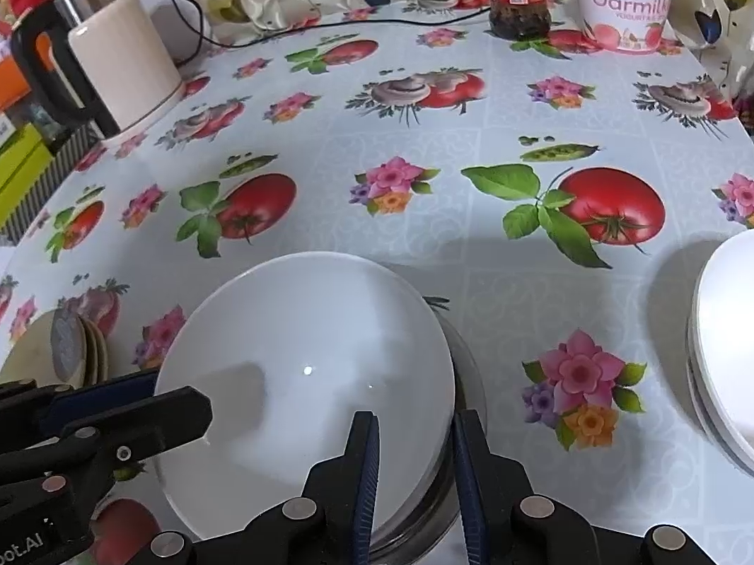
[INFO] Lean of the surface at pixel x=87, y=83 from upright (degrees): 5
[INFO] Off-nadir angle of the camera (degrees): 39
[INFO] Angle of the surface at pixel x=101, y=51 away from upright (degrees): 1
